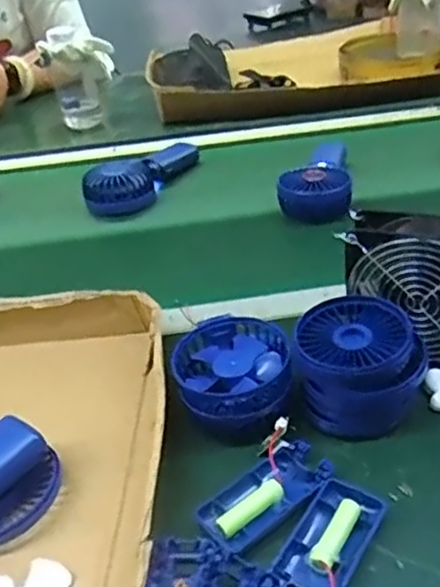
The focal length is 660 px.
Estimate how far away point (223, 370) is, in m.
0.494
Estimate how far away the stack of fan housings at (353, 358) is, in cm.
50.8
